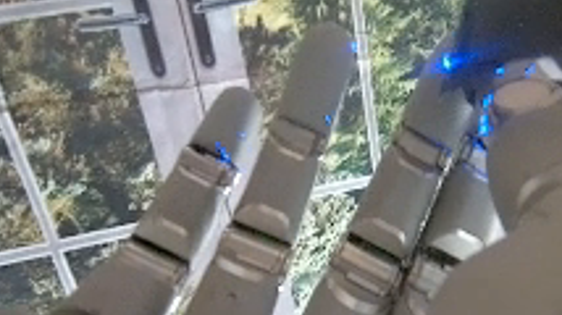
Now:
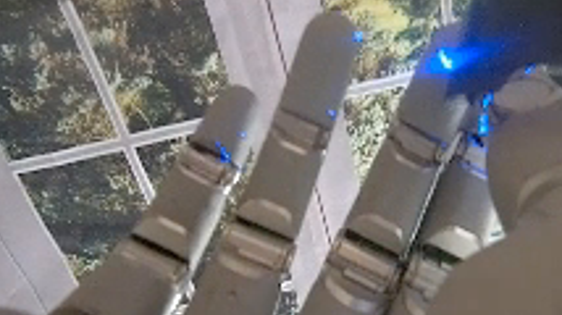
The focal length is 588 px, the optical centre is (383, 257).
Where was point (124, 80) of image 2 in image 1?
[57, 186]
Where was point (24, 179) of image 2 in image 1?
out of view
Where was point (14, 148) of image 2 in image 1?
out of view
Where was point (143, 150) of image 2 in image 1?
[71, 255]
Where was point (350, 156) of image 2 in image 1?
hidden
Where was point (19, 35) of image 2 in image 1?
out of view
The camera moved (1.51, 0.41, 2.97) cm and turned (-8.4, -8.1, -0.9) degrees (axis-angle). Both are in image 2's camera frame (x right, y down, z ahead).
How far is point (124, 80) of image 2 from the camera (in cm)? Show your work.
In image 1: (57, 186)
Lens distortion: small, but non-square pixels can throw off triangulation
Depth ≈ 54.5 cm
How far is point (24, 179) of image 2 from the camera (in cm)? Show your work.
In image 1: out of view, so can't triangulate
Depth ≈ 58.4 cm
